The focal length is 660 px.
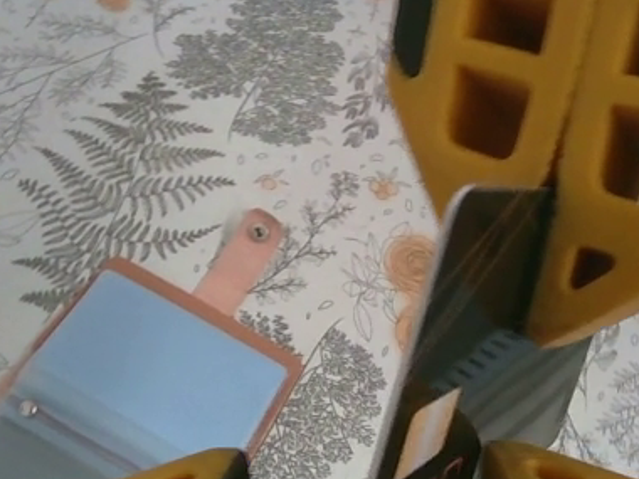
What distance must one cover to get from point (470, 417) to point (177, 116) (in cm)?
32.4

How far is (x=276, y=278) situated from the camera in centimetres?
33.6

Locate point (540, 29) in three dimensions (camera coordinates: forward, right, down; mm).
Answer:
(85, 29, -27)

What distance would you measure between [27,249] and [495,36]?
0.916 feet

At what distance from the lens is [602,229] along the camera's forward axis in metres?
0.076

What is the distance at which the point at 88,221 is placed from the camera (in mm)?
329

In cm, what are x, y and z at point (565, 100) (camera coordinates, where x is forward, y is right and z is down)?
(7.5, 2.8, -1.6)

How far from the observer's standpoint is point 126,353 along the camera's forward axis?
0.288 metres

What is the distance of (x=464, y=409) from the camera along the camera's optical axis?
0.256 feet

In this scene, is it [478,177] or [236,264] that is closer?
[478,177]

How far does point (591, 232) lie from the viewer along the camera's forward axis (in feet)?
0.252

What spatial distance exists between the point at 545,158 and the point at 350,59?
375 millimetres

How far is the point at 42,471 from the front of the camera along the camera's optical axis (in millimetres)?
258

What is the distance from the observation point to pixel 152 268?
32.4 cm

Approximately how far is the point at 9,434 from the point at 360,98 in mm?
271

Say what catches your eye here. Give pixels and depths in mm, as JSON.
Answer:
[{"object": "credit card", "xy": [451, 400], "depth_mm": 74}]

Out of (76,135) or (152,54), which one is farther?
(152,54)

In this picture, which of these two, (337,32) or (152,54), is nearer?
(152,54)
